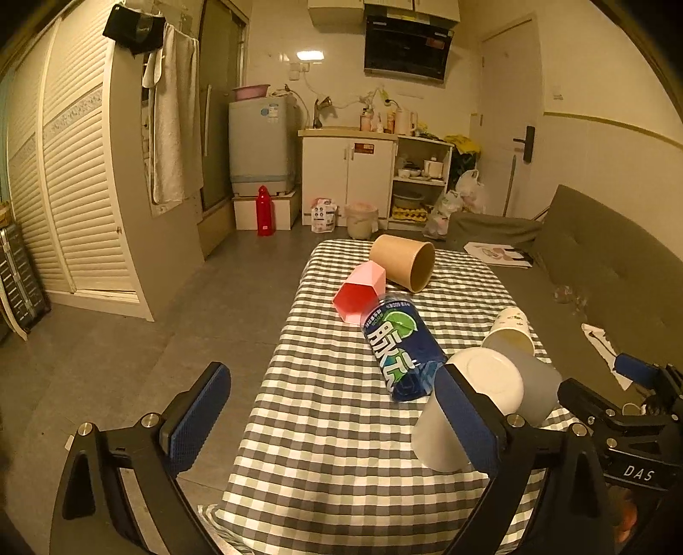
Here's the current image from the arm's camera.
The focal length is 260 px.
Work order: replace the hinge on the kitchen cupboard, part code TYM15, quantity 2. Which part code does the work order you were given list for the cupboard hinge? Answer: The work order lists part code TYM15.
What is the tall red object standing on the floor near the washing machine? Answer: A red bottle or flask
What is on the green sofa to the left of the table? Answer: The sofa is on the right, not the left
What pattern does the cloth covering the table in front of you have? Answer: It has a black and white checked pattern.
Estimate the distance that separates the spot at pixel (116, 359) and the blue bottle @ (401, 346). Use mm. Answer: Close to 1191 mm.
